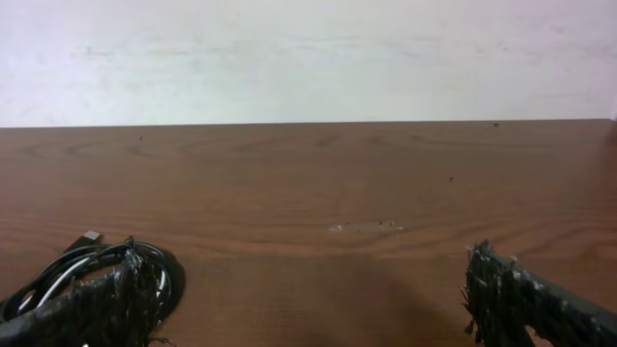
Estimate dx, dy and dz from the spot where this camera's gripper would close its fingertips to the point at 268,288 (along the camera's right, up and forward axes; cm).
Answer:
(-3.5, -7.4, 19.8)

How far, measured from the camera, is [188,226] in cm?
37.1

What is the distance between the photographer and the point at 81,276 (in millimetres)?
297

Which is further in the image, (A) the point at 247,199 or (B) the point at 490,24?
(B) the point at 490,24

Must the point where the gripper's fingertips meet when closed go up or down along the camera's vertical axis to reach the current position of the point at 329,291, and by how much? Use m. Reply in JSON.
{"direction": "down", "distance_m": 0.075}

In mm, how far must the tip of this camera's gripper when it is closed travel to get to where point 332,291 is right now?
207

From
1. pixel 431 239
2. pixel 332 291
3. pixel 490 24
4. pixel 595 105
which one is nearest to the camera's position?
pixel 332 291

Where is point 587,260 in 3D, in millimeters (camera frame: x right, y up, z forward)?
(274, -86, 301)

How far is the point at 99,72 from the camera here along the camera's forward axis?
1.860 ft

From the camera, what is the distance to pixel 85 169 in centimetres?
50.4

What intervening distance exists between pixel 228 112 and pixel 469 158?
0.42 m

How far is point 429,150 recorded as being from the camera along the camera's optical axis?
1.636 ft

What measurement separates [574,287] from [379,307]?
17.6cm

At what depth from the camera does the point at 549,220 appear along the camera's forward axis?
0.35 meters

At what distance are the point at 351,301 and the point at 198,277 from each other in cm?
15.0

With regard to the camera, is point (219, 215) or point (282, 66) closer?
point (219, 215)

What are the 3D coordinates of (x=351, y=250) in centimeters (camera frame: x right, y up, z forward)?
(4.8, -8.2, 32.8)

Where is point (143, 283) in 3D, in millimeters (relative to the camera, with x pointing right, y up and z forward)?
(-46, -32, 88)

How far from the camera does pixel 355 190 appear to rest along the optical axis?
1.367ft

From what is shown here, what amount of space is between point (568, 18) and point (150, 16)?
690 mm

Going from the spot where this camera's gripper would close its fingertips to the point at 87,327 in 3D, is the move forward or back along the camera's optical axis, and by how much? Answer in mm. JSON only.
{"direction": "back", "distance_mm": 28}

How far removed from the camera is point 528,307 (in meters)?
0.07

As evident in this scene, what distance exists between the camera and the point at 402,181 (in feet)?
1.41

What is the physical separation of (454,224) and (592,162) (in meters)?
0.27

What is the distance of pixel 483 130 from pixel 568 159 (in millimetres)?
131

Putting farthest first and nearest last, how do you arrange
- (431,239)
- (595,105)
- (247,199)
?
(595,105), (247,199), (431,239)

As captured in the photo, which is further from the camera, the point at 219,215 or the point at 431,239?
the point at 219,215
